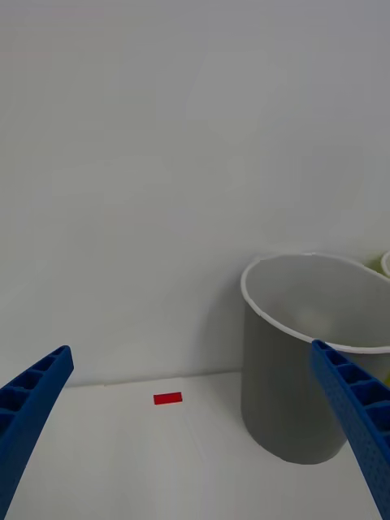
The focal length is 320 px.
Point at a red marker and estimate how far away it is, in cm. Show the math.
Position in the image: (167, 399)
Edge pixels: (153, 400), (182, 397)
Size in pixels = sqrt((182 - 153)**2 + (400 - 397)**2) = 29 px
True size ~ 4.7 cm
Depth = focal length * true size / size in pixels = 320 * 4.7 / 29 = 51.9 cm
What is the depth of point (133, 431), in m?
0.459
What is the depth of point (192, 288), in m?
0.475
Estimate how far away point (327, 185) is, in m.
0.449
